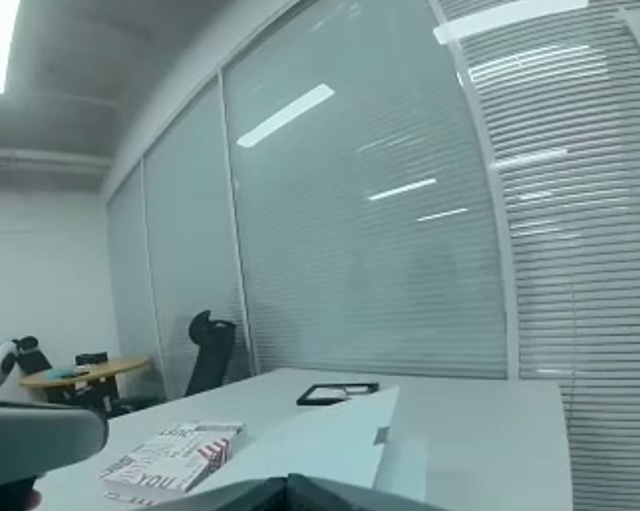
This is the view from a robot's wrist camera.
- The point at (193, 263) is how far from the camera?
- About 1.68 m.
- What's the depth of the point at (263, 299) in this frame?
- About 1.32 m.
- How far from the camera would you say the point at (102, 150) is?
- About 2.81 m.
- What is the distance between the camera and the point at (66, 233)?
- About 2.54 m.
